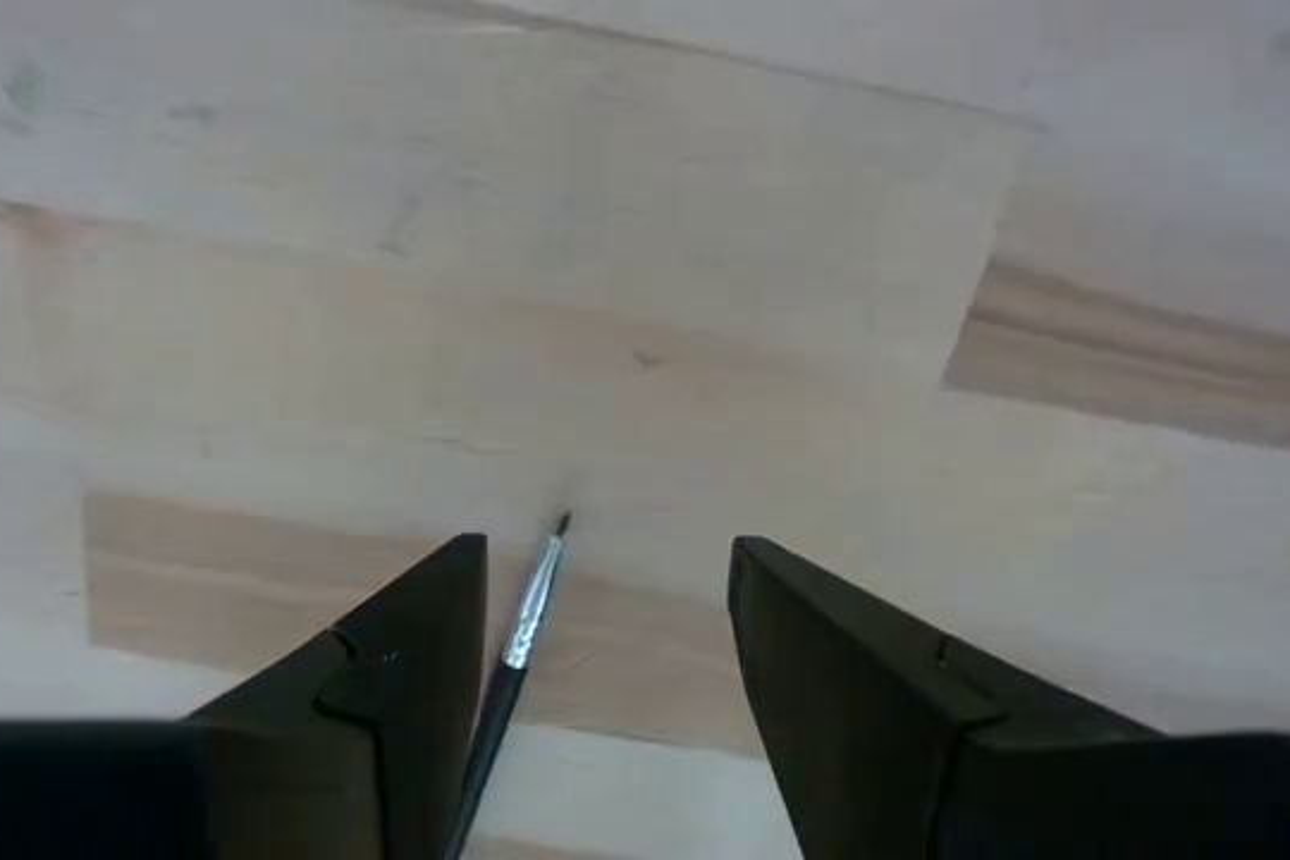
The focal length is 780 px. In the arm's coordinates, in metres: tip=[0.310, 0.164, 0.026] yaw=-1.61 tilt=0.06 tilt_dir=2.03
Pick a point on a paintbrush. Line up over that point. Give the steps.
Paintbrush: pixel (519, 627)
Where the gripper would land: (607, 459)
Gap right in the image ≈ -0.017 m
Gap up in the image ≈ -0.037 m
Image right, in the arm's axes = (cos(yaw), sin(yaw)) = (cos(-1.61), sin(-1.61)) = (-0.039, -0.999)
Image up, in the arm's axes = (-sin(yaw), cos(yaw)) = (0.999, -0.039)
Move = gap right × image right + gap up × image up = -0.017 × (-0.039, -0.999) + (-0.037) × (0.999, -0.039) = (-0.036, 0.018) m
Target = tip + move = (0.310, 0.164) + (-0.036, 0.018) = (0.274, 0.182) m
Distance to move = √((-0.036)² + 0.018²) = 0.040 m
Lined up before the move (within 0.02 m)? 0.040 ≥ 0.02, so no
